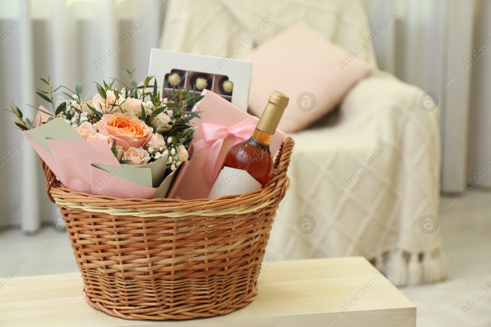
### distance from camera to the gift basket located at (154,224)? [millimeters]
871 millimeters

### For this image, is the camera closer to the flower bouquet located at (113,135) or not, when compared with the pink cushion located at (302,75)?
yep

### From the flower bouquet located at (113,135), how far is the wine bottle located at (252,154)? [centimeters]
21.7 centimeters

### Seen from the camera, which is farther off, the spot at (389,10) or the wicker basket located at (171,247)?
the spot at (389,10)

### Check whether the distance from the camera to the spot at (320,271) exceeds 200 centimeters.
nope

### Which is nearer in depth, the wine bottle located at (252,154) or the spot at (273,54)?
the wine bottle located at (252,154)

